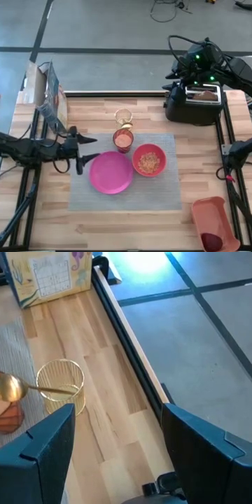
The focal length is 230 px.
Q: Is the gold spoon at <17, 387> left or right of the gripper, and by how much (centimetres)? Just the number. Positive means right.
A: -13.0
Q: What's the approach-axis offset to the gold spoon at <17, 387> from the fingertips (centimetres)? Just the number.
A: 19.7
